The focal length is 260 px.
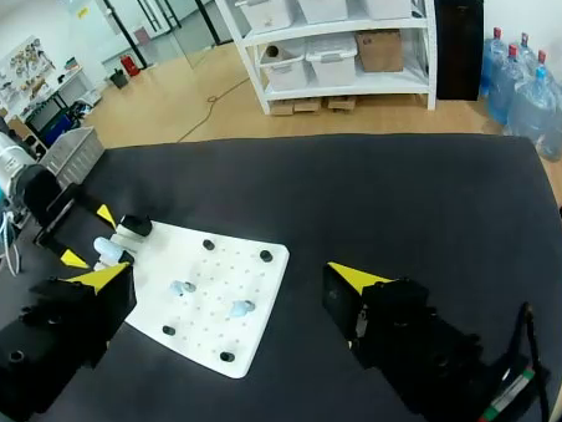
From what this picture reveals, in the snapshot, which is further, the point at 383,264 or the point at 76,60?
the point at 76,60

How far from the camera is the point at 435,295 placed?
0.744ft

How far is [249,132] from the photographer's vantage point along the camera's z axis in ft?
5.651

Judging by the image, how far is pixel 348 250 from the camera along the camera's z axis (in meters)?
0.284

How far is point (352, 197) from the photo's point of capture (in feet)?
1.054

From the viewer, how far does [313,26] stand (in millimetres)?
1156

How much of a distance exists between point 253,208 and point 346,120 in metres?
1.379

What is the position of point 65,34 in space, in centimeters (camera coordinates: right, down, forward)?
(-349.3, -286.1, 247.6)

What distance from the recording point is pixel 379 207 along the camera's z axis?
302mm

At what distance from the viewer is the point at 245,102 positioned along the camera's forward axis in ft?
6.423

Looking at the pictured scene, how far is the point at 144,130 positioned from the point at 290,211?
2.393 metres

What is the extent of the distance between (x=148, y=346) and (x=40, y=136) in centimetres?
378.6

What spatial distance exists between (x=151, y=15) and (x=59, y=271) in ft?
13.099

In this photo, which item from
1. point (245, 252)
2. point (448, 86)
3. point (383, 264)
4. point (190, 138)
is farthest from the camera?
point (190, 138)

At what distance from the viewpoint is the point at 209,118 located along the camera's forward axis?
1.968 m

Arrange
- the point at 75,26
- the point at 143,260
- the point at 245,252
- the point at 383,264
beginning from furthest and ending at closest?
the point at 75,26, the point at 143,260, the point at 245,252, the point at 383,264

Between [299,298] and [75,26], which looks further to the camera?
[75,26]

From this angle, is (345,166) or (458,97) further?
(458,97)

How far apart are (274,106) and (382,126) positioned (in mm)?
776

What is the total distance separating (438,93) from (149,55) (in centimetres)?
408.9

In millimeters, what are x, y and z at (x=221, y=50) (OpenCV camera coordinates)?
(-710, -2065, 2881)

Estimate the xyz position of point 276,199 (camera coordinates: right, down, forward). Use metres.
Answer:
(-0.006, -0.015, 0.351)

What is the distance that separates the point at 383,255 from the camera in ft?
0.882
